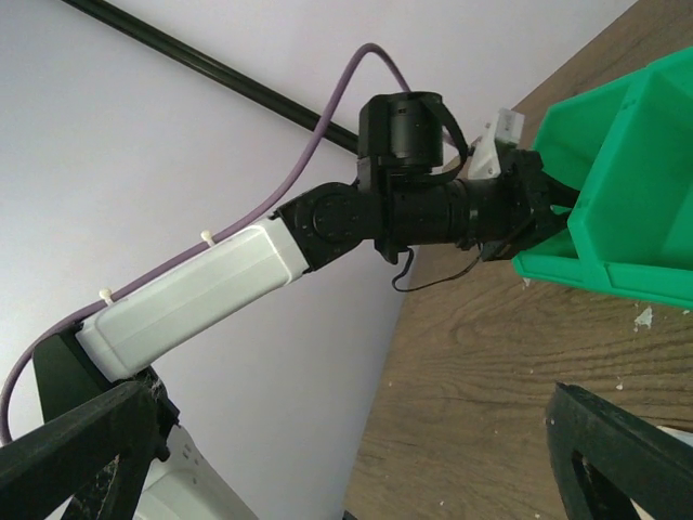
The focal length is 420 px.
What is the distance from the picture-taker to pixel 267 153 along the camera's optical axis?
0.890 meters

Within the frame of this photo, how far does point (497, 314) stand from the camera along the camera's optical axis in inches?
20.41

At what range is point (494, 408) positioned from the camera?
45.2 centimetres

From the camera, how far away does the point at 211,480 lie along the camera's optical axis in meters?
0.379

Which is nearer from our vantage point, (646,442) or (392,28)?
(646,442)

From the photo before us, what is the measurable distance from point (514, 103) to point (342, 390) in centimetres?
60.9

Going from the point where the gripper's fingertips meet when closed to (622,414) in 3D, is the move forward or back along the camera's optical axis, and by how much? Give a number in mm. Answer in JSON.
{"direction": "back", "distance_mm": 18}

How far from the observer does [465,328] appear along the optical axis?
574 millimetres

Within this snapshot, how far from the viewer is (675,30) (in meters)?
0.445

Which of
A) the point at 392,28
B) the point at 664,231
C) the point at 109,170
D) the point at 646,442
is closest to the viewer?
the point at 646,442

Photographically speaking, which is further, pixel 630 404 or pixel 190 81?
pixel 190 81

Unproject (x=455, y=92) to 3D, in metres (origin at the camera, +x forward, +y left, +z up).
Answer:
(0.763, -0.201, 0.304)

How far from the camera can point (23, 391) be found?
2.133 feet

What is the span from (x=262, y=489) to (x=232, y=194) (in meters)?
0.542

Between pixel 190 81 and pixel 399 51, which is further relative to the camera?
pixel 190 81

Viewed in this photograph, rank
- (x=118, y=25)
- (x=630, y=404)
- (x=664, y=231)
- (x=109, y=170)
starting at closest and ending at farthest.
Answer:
(x=630, y=404)
(x=664, y=231)
(x=109, y=170)
(x=118, y=25)

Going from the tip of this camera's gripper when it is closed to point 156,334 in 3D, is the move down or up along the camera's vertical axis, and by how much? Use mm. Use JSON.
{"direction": "down", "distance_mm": 24}

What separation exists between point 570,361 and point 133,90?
34.60 inches

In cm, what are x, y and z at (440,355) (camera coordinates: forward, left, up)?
(60.4, -13.7, -13.7)

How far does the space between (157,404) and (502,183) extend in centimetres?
35.9

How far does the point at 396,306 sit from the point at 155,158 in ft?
1.844

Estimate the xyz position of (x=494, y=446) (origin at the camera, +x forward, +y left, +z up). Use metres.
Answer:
(0.427, -0.153, -0.190)

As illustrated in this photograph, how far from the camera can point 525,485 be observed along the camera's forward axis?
0.371 m

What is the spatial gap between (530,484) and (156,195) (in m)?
0.741

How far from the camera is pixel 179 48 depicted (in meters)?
0.853

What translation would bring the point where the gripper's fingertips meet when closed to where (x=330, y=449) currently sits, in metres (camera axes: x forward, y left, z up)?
(0.671, 0.026, -0.310)

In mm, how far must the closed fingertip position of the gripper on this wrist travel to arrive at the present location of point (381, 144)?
287
